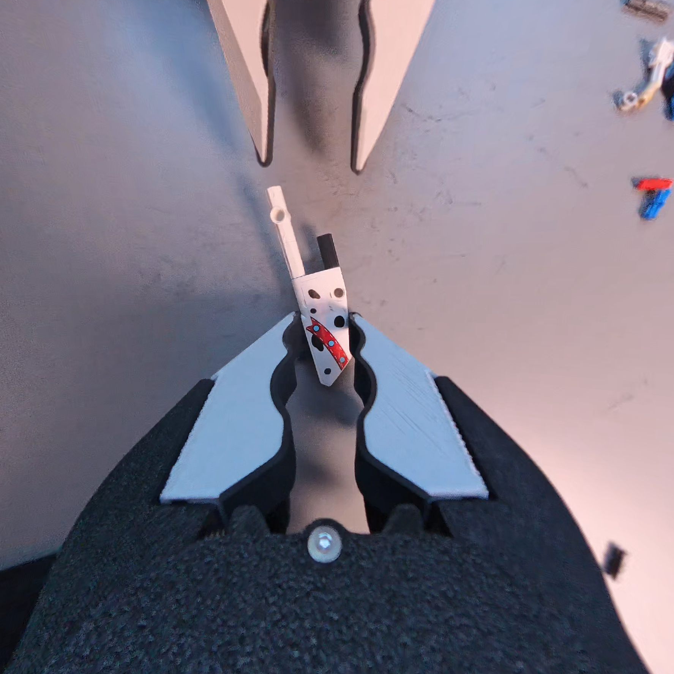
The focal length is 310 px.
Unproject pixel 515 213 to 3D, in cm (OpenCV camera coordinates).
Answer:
(9.3, -6.3, 16.6)

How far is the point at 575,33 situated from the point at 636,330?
16.3 cm

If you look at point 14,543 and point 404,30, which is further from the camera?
point 14,543

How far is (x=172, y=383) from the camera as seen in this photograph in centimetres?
15.1

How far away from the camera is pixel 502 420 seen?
0.156 m

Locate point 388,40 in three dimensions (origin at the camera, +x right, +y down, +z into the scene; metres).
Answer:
(0.017, -0.102, 0.110)

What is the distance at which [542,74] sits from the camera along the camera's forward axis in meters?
0.173

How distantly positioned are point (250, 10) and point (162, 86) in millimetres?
93

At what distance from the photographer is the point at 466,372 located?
157 millimetres

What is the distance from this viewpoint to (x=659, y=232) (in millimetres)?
167

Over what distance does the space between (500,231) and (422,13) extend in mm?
97

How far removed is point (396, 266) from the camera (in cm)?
16.1

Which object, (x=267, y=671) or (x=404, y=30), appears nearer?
(x=267, y=671)

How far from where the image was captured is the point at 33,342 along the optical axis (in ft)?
0.493

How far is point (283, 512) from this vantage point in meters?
0.147

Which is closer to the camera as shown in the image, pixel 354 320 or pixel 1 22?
pixel 354 320

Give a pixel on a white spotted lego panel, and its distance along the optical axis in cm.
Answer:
[324, 326], 14.6 cm

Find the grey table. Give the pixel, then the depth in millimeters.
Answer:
(121, 219), 157 millimeters

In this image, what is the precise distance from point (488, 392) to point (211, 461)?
0.453 feet
